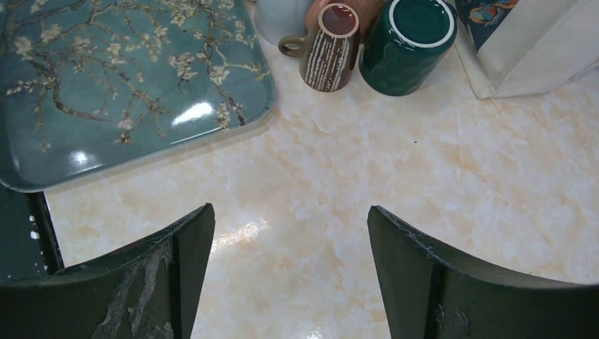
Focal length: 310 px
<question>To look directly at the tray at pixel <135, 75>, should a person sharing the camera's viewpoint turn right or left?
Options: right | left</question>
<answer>left</answer>
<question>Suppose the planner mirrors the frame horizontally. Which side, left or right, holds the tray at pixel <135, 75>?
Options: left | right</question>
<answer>right</answer>
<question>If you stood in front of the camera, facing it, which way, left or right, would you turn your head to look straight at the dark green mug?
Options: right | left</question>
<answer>left</answer>
